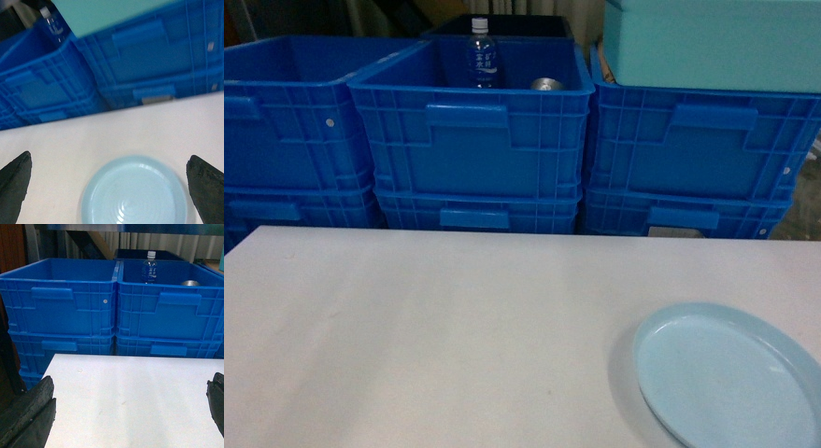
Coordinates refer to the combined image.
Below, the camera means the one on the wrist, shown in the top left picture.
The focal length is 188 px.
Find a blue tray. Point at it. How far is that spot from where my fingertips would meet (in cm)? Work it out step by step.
Where the fingertips would meet: pixel (108, 158), depth: about 10.1 cm
Blue tray: pixel (135, 193), depth: about 35.0 cm
Forward = object depth - fingertip depth = 35.0 - 10.1 = 24.9 cm
Right of the fingertips: about 7.3 cm
Down from the fingertips: about 12.3 cm
Distance = sqrt(forward^2 + right^2 + down^2) = sqrt(24.9^2 + 7.3^2 + 12.3^2) = 28.7 cm
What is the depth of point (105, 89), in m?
0.535
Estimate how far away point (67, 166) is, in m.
0.471
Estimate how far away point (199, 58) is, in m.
0.406
